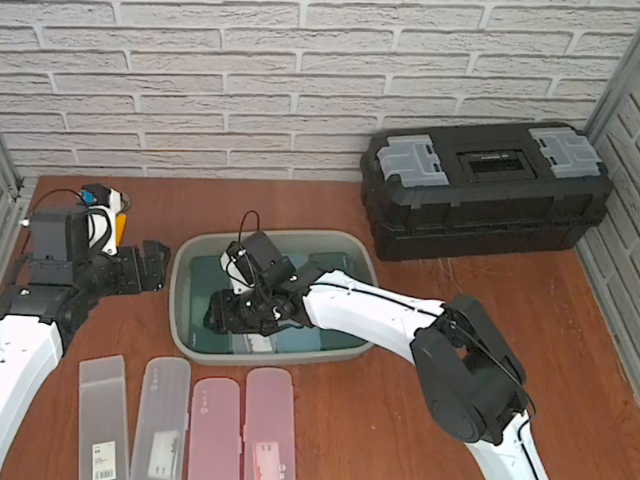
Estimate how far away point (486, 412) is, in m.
0.57
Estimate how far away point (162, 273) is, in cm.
76.2
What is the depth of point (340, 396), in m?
0.94
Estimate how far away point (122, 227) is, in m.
1.16
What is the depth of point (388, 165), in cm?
102.8
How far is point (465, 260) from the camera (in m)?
1.11
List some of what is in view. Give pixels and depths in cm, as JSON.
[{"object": "black plastic toolbox", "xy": [439, 193], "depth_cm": 98.6}, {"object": "clear rectangular pencil case", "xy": [103, 442], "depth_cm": 86.4}, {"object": "clear rounded pencil case", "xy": [161, 468], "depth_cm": 84.5}]
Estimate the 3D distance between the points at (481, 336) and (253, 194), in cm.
70.8
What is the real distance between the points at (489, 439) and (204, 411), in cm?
45.4
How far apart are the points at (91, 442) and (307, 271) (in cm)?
42.1
